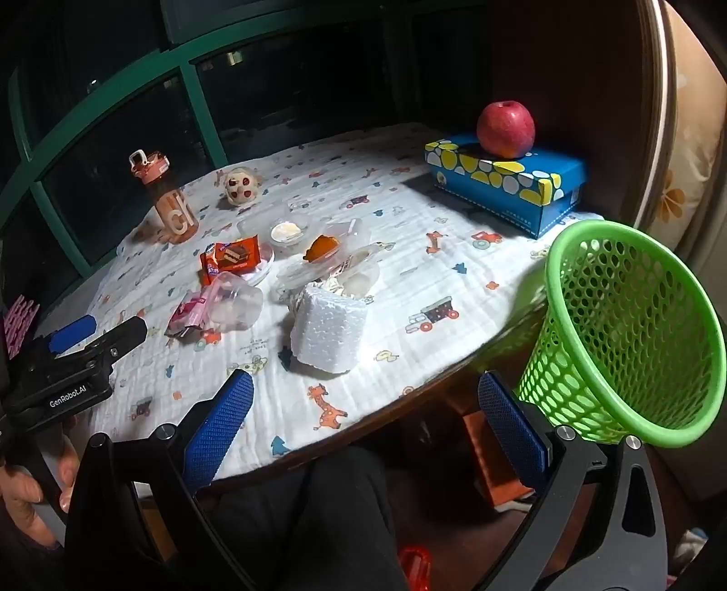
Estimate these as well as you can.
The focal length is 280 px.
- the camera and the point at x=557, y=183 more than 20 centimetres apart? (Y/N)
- Y
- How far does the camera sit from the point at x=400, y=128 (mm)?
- Its depth is about 757 millimetres.
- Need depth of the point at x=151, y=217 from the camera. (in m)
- That's 0.636 metres.
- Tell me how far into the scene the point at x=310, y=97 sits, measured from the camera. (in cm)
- About 66.9 centimetres from the camera.
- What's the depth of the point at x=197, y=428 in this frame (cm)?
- Somewhere near 6.7 centimetres.
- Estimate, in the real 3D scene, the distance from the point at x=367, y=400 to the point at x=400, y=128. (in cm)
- approx 81.1 centimetres
